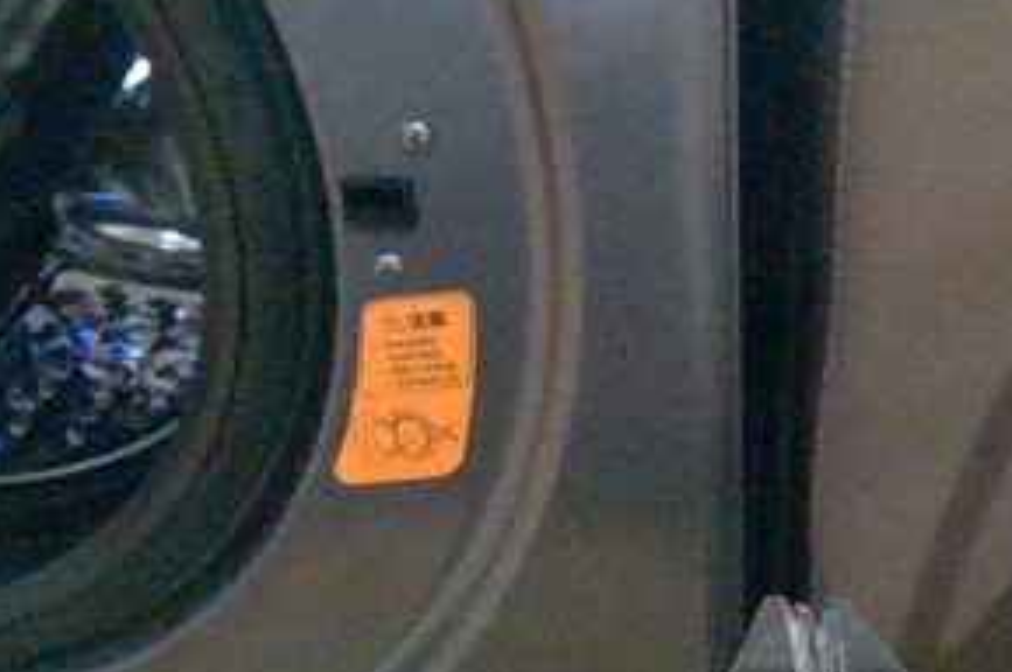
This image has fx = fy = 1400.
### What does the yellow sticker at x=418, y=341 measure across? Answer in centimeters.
About 3.0 centimeters across.

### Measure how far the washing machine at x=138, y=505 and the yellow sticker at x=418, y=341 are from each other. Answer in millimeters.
Somewhere around 114 millimeters.

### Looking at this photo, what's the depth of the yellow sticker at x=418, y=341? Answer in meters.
Close to 0.361 meters.

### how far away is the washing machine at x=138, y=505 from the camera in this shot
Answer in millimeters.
Somewhere near 409 millimeters.

